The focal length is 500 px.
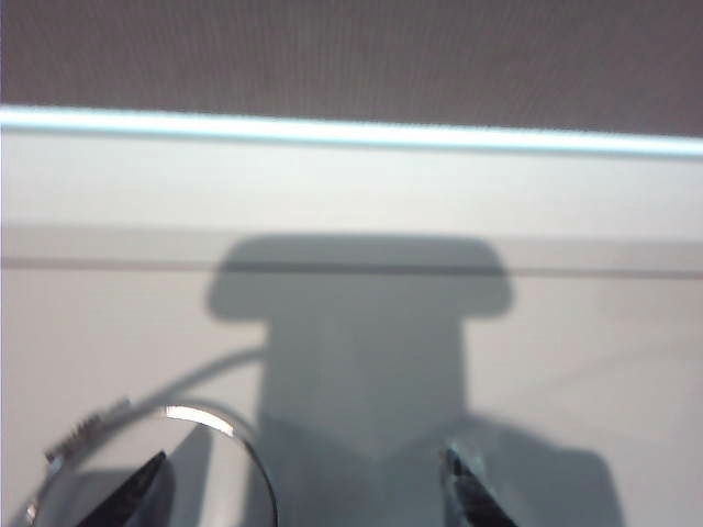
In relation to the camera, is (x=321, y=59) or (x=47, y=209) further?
(x=47, y=209)

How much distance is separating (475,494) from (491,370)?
7.1 cm

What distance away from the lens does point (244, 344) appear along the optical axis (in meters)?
0.145

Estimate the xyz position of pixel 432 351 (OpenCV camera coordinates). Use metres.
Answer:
(0.022, 0.027, 0.150)

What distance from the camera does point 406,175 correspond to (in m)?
0.176

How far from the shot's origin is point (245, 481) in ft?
0.428

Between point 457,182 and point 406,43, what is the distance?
7.6 centimetres

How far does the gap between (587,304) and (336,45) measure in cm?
11.3

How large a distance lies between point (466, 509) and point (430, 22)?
0.092 m

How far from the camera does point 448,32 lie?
0.106 metres

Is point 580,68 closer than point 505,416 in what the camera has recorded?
Yes

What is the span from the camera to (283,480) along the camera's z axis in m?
0.131

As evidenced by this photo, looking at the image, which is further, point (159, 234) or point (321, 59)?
point (159, 234)

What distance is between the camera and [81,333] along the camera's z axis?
0.142m

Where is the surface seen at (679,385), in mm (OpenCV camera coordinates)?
(99, 38, 154)

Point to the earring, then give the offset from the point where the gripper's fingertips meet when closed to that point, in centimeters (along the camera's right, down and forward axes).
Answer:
[202, 414], offset (-3.3, 0.4, 4.0)

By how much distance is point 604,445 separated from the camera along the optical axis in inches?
5.66

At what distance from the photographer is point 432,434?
14.0 cm
